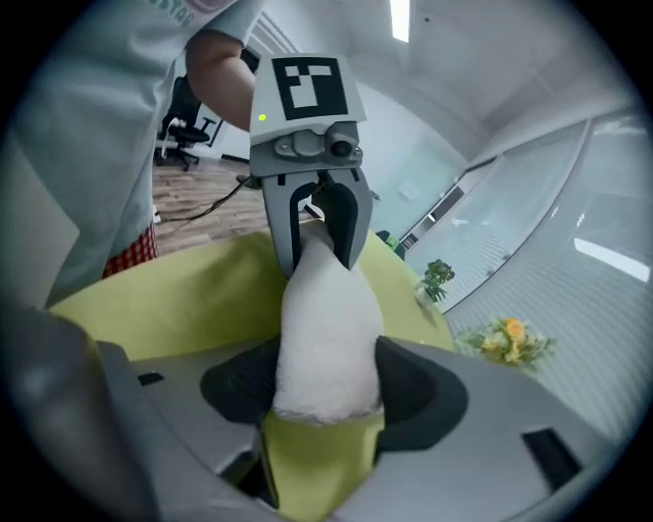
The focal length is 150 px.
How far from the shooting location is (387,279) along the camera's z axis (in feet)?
1.34

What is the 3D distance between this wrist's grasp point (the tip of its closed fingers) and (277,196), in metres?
0.12

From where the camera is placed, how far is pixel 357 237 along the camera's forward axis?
0.15m

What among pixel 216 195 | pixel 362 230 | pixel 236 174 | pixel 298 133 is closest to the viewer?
pixel 298 133

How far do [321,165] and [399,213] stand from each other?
8.092ft

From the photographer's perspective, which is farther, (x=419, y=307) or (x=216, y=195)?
(x=216, y=195)

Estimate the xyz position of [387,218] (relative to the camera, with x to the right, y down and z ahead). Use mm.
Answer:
(903, -678, 2324)

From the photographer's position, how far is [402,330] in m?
0.27

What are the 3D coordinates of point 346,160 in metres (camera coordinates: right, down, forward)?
(0.015, -0.093, 0.126)

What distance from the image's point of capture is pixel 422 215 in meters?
2.13

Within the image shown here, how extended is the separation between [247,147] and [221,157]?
508mm

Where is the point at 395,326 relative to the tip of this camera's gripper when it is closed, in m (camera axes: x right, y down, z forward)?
(0.128, 0.070, 0.156)

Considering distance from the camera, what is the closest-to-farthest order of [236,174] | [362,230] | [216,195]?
[362,230] → [216,195] → [236,174]

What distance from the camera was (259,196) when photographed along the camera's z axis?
200.9 centimetres

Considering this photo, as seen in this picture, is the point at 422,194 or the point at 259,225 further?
the point at 422,194

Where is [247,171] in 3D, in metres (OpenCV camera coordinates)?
(-1.470, -1.580, 2.295)

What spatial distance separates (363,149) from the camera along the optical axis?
6.882 ft

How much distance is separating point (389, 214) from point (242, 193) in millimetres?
2178

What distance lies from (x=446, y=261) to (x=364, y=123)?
2.49 meters

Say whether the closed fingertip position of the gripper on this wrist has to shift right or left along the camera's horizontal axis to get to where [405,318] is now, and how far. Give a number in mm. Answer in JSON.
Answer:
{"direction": "right", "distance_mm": 175}

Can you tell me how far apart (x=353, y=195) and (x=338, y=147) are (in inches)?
1.89

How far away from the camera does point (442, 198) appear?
1947 mm

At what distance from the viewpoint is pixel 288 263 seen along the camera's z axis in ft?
0.44

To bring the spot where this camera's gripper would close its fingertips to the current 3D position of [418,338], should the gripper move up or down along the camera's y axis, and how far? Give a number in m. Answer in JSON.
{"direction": "down", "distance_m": 0.114}

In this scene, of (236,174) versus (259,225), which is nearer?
(259,225)

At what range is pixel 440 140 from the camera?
66.42 inches

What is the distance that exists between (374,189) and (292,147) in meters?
2.49
